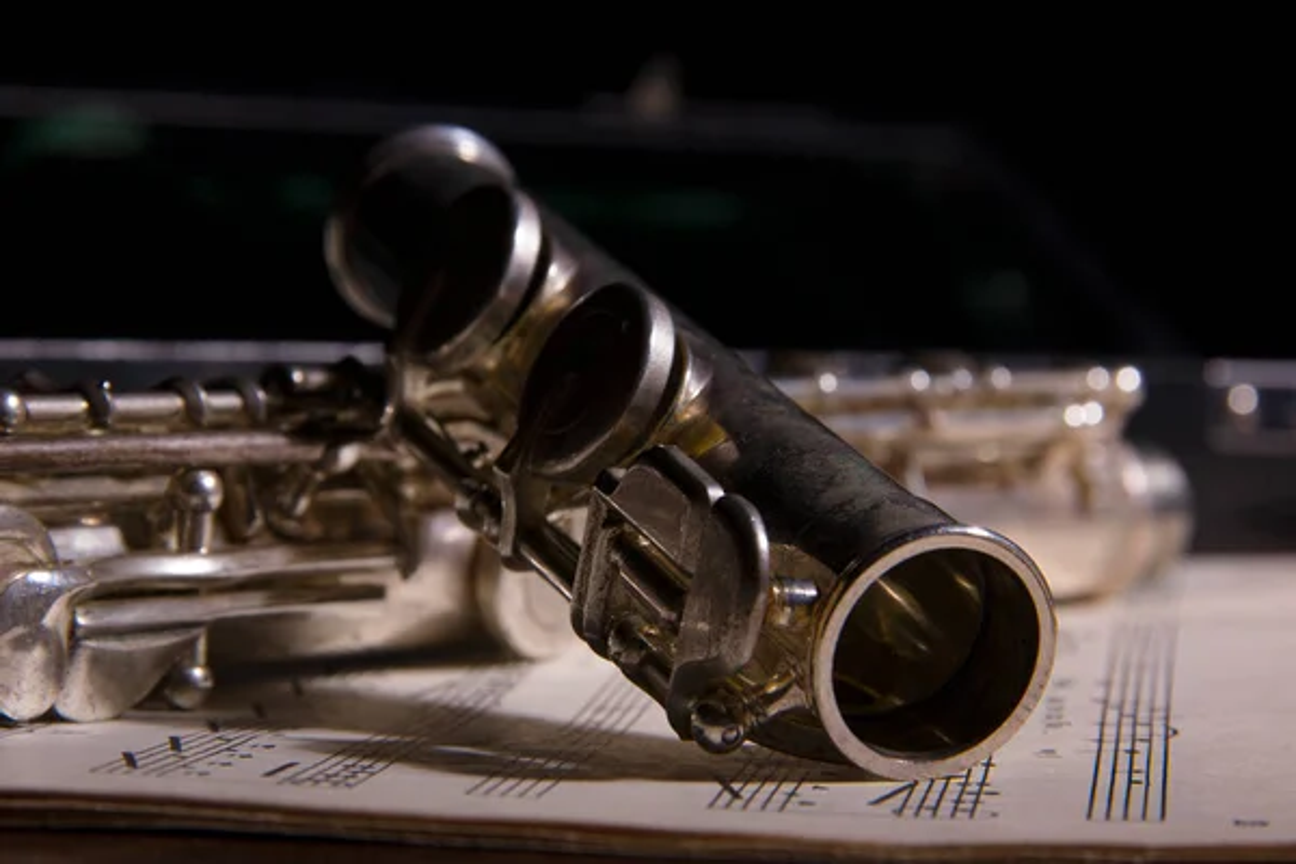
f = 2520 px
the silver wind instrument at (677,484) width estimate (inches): 1.1
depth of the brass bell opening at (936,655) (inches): 8.9
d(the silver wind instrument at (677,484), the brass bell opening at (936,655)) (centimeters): 2.9
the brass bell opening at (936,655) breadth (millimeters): 19
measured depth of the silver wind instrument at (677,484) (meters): 0.219
